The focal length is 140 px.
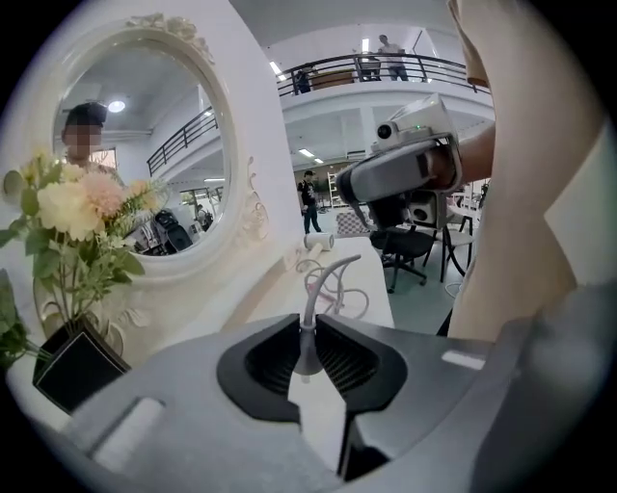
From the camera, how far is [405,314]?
1162mm

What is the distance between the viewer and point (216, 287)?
1.021ft

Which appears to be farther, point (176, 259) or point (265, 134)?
point (265, 134)

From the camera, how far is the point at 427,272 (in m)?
1.618

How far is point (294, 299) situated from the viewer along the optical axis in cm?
36.8

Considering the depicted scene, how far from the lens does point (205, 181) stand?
360.9 centimetres

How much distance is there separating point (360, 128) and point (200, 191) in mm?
4762

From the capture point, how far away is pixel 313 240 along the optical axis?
60.4cm

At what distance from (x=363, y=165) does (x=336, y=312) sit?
0.288m

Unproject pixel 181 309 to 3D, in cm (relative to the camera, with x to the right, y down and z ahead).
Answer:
(-26.0, 13.5, 22.7)

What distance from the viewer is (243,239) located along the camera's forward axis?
0.452m

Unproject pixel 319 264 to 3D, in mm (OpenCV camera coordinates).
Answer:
(40, 73, 513)

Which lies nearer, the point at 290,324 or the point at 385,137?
the point at 290,324

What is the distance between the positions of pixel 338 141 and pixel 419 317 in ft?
14.287

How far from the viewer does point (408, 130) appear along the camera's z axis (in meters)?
0.115

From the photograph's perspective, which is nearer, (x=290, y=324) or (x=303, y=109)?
(x=290, y=324)

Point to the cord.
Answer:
[308,307]

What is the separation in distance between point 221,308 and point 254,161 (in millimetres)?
537
